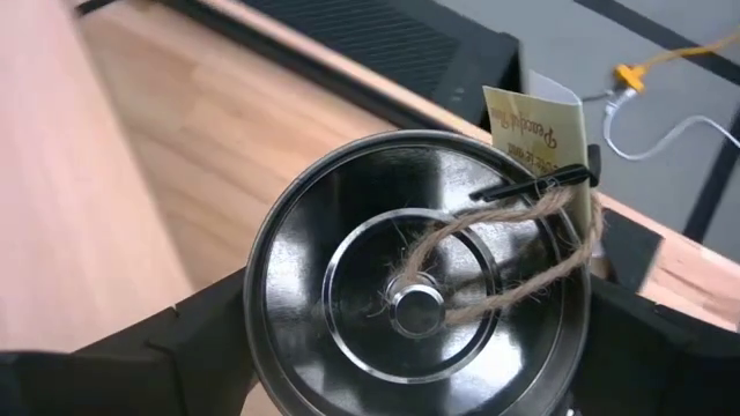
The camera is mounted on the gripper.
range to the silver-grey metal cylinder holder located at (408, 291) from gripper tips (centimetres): 3
